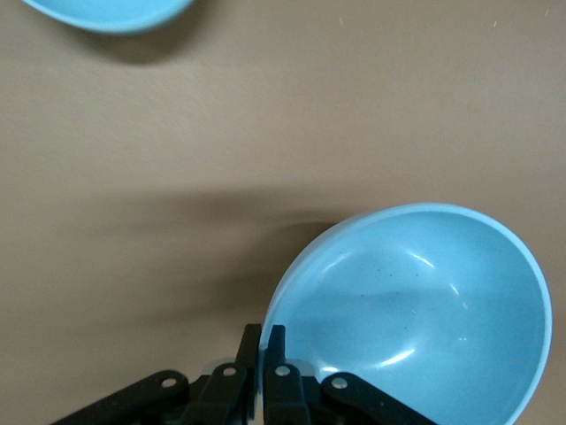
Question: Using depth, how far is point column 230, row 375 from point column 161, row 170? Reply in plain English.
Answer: Measured point to point, point column 230, row 375 and point column 161, row 170 are 18.9 centimeters apart.

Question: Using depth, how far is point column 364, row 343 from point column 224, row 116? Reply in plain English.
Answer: Measured point to point, point column 364, row 343 and point column 224, row 116 are 19.1 centimeters apart.

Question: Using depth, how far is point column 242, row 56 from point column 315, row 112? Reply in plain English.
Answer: Measured point to point, point column 242, row 56 and point column 315, row 112 are 7.1 centimeters apart.

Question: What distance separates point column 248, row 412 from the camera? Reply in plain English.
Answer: Point column 248, row 412 appears at a camera distance of 12.6 centimeters.

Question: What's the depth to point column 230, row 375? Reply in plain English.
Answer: The picture puts point column 230, row 375 at a depth of 11.5 centimeters.

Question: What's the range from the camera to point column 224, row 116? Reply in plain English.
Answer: In camera coordinates, point column 224, row 116 has a depth of 26.6 centimeters.

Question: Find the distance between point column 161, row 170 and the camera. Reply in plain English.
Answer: The range from the camera to point column 161, row 170 is 26.3 centimeters.

